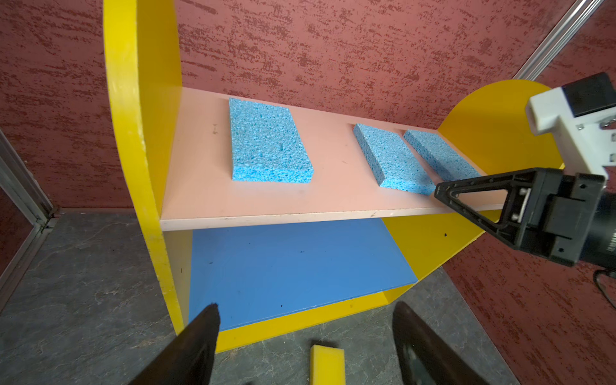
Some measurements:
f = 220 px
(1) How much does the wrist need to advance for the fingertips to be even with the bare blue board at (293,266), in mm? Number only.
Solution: 273
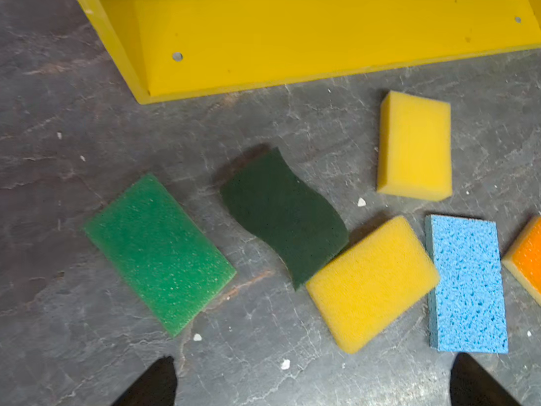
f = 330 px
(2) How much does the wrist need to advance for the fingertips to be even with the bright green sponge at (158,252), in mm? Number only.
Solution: 160
